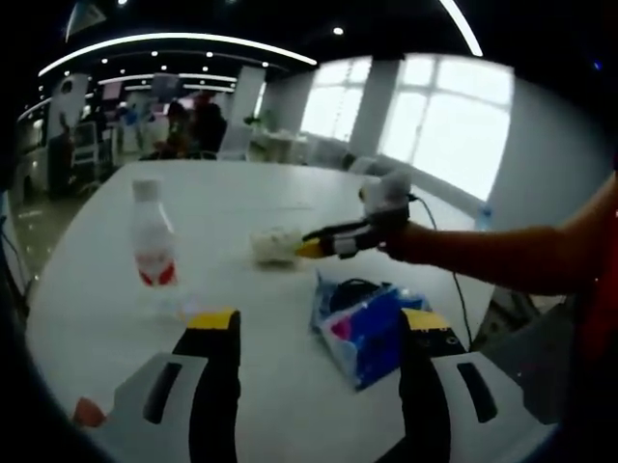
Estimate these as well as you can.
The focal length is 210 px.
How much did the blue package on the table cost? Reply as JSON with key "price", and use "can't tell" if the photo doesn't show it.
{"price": "can't tell"}
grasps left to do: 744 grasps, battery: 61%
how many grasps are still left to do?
There are 744 grasps left to do.
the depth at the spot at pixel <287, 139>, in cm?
316.4 centimetres.
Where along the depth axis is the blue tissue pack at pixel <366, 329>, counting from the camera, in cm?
22.9 centimetres.
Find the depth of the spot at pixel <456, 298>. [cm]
38.0 centimetres.
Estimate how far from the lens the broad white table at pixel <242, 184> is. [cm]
69.2 centimetres.
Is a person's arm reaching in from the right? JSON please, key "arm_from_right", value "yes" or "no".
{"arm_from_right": "yes"}
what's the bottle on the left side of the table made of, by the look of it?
Clear plastic
